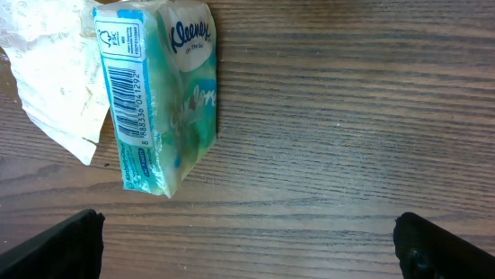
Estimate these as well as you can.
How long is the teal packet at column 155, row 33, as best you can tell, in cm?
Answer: 7.2cm.
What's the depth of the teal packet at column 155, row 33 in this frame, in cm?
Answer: 9.3cm.
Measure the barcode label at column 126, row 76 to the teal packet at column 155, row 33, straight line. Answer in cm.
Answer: 1.9cm.
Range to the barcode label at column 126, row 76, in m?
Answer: 0.099m.
